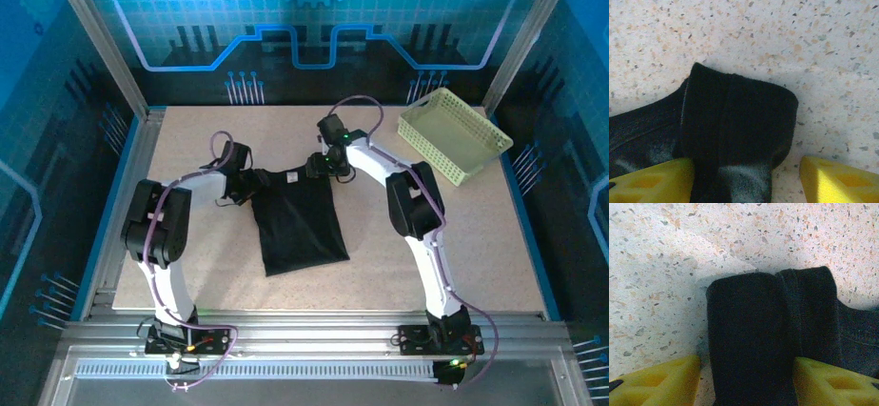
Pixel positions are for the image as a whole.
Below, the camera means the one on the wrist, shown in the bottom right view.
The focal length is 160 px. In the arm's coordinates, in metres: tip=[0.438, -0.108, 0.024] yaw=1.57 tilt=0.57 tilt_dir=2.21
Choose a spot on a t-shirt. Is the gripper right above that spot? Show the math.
T-shirt: at (748, 329)
Going straight down, the gripper lands at: (746, 364)
Offset right in the image ≈ 0.000 m
Offset up in the image ≈ 0.021 m
Image right, in the arm's axes = (cos(yaw), sin(yaw)) = (cos(1.57), sin(1.57)) = (0.001, 1.000)
Image up, in the arm's axes = (-sin(yaw), cos(yaw)) = (-1.000, 0.001)
Move = offset right × image right + offset up × image up = 0.000 × (0.001, 1.000) + 0.021 × (-1.000, 0.001) = (-0.021, 0.000) m
Target = tip + move = (0.438, -0.108) + (-0.021, 0.000) = (0.417, -0.108) m
Distance to move = √((-0.021)² + 0.000²) = 0.021 m
Lined up (within 0.02 m)? 0.021 ≥ 0.02, so no
